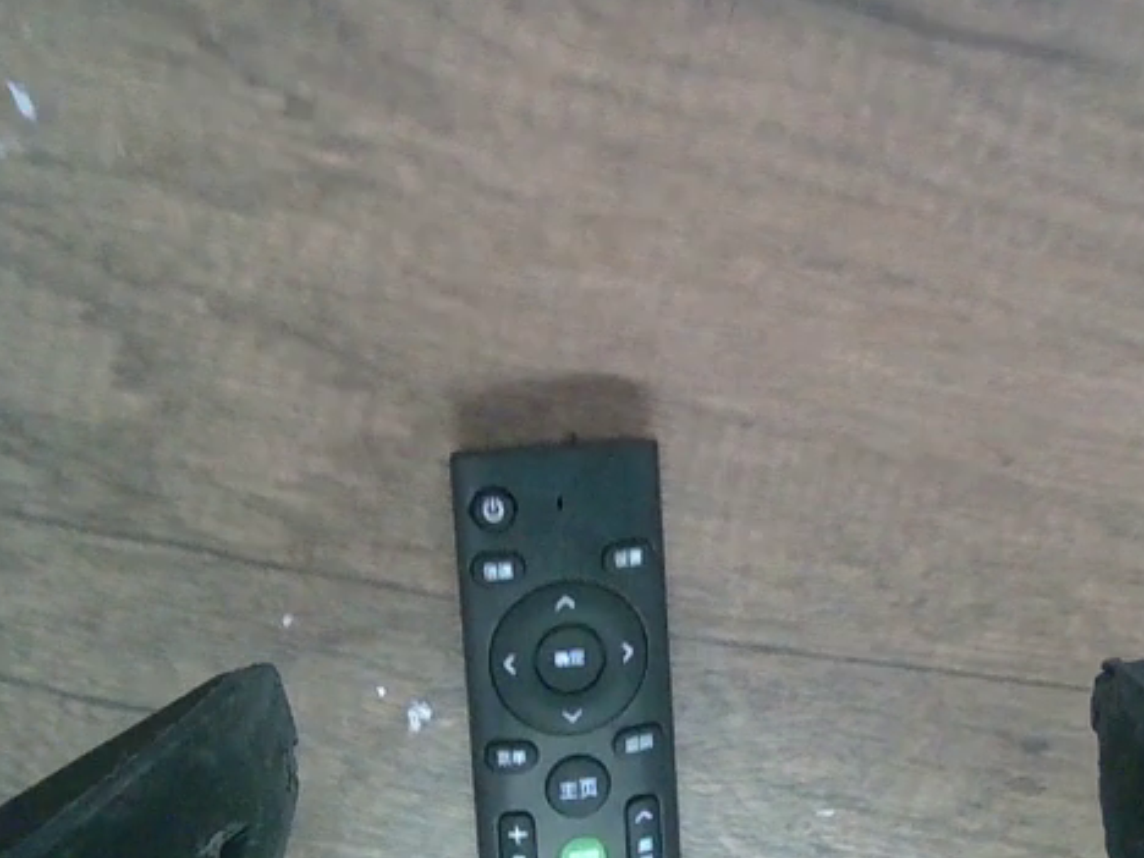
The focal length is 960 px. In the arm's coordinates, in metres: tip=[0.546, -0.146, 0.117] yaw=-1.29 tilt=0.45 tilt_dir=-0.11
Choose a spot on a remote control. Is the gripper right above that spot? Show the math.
Remote control: pixel (558, 521)
Where the gripper would land: (608, 546)
Error right in the image ≈ -0.009 m
Error up in the image ≈ 0.006 m
Image right, in the arm's axes = (cos(yaw), sin(yaw)) = (cos(-1.29), sin(-1.29)) = (0.277, -0.961)
Image up, in the arm's axes = (-sin(yaw), cos(yaw)) = (0.961, 0.277)
Move = error right × image right + error up × image up = -0.009 × (0.277, -0.961) + 0.006 × (0.961, 0.277) = (0.003, 0.010) m
Target = tip + move = (0.546, -0.146) + (0.003, 0.010) = (0.549, -0.136) m
Length of the move = √(0.003² + 0.010²) = 0.010 m
Lined up (within 0.02 m)? 0.010 < 0.02, so yes
